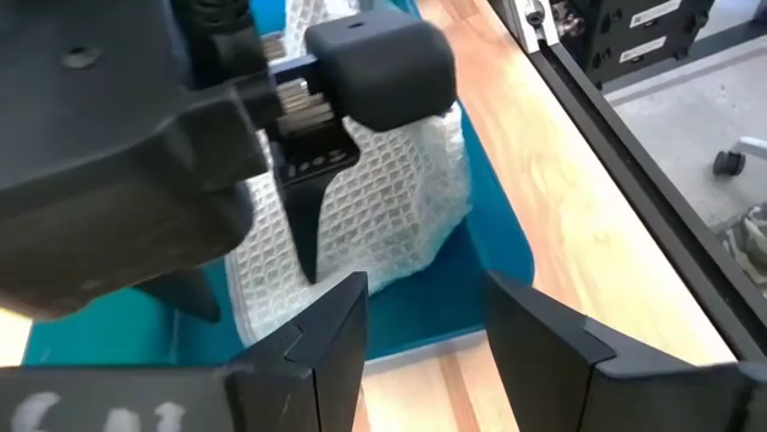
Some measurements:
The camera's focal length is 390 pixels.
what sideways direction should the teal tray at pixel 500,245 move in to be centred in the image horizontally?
Left.

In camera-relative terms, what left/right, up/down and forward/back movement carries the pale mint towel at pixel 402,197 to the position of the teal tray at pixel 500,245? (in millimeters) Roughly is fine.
42 mm to the right / 22 mm down / 21 mm back.

